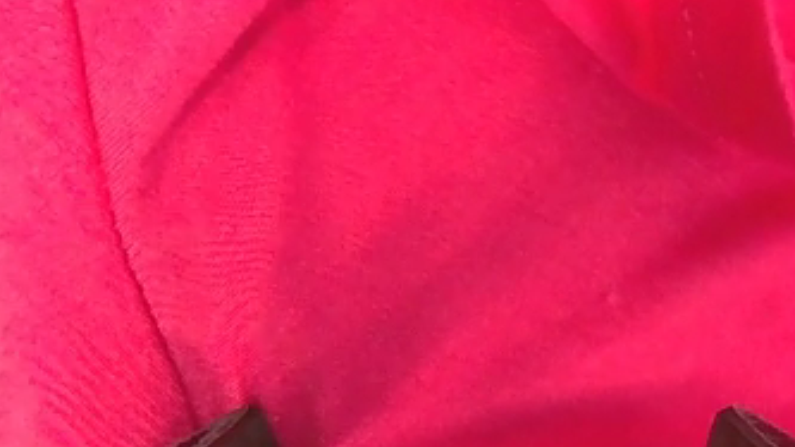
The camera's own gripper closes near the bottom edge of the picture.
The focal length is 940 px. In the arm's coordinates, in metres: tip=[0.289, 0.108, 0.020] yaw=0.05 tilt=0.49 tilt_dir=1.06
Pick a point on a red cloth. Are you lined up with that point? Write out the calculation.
Red cloth: pixel (485, 101)
Spot straight below the gripper: (475, 431)
Offset right in the picture ≈ 0.004 m
Offset up in the picture ≈ 0.051 m
Picture right, in the arm's axes = (cos(yaw), sin(yaw)) = (cos(0.05), sin(0.05)) = (0.999, 0.050)
Picture up, in the arm's axes = (-sin(yaw), cos(yaw)) = (-0.050, 0.999)
Move = offset right × picture right + offset up × picture up = 0.004 × (0.999, 0.050) + 0.051 × (-0.050, 0.999) = (0.001, 0.051) m
New position = tip + move = (0.289, 0.108) + (0.001, 0.051) = (0.290, 0.159) m
Length of the move = √(0.001² + 0.051²) = 0.051 m
Lined up (within 0.02 m)? 0.051 ≥ 0.02, so no
